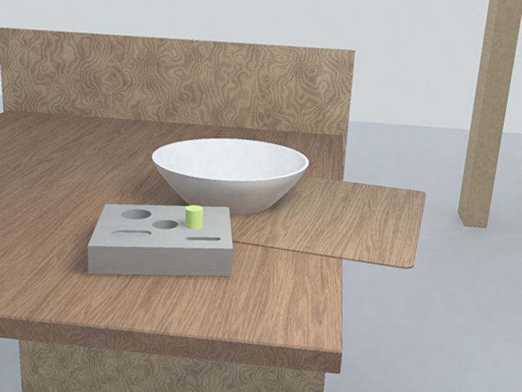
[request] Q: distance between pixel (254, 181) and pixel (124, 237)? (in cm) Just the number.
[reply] 22
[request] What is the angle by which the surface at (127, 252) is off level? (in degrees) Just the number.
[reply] 90
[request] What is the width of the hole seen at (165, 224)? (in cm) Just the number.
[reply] 3
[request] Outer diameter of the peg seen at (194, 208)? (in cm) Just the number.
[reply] 2
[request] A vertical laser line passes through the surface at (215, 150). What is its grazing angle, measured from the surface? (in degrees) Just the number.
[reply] 33
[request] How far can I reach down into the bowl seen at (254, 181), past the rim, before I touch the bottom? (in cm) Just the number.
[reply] 7
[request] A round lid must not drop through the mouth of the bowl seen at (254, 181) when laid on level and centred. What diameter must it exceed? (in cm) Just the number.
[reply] 23
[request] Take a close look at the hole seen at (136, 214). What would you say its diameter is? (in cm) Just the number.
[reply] 4
